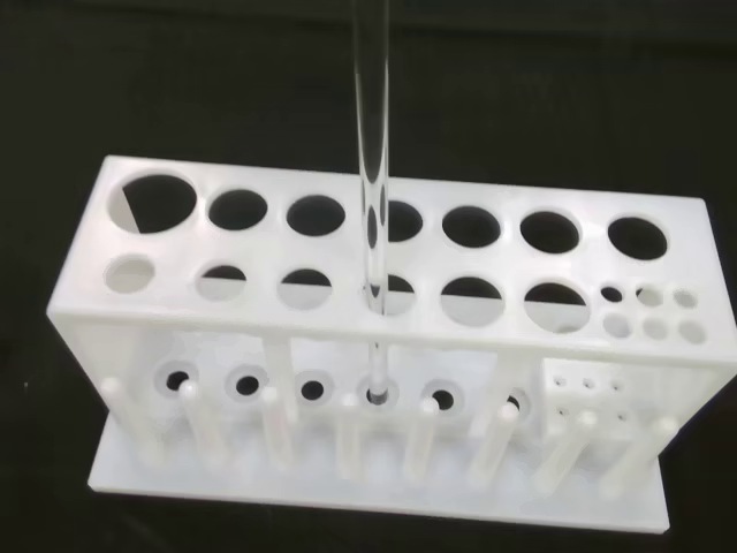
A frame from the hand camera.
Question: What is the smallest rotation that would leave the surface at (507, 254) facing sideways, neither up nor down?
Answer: 90 deg

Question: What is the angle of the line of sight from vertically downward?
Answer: 34 deg

